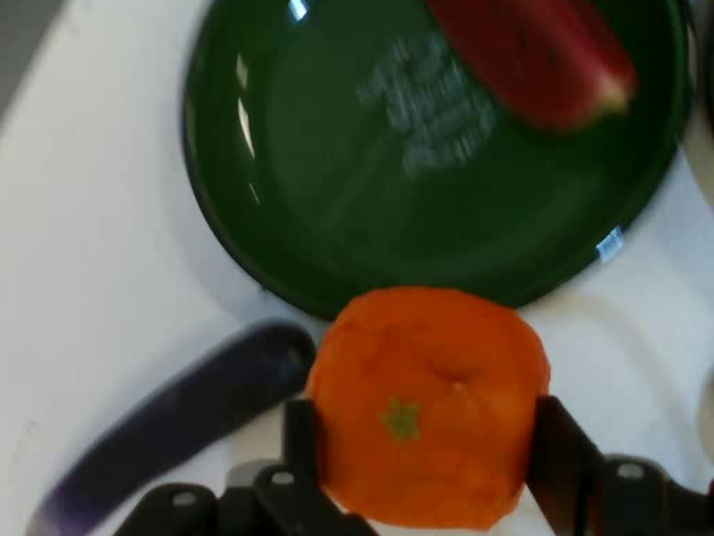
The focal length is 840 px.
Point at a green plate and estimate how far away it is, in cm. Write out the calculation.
Location: (357, 165)
Edge pixels: (185, 139), (679, 139)
Size in pixels = 679 - 185 = 494 px
Actual size ≈ 20.8 cm
Depth = focal length * actual size / size in pixels = 840 * 20.8 / 494 = 35.4 cm
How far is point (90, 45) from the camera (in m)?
0.441
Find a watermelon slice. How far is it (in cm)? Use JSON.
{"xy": [525, 28], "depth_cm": 34.8}
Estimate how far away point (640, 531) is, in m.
0.114
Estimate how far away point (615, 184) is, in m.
0.353
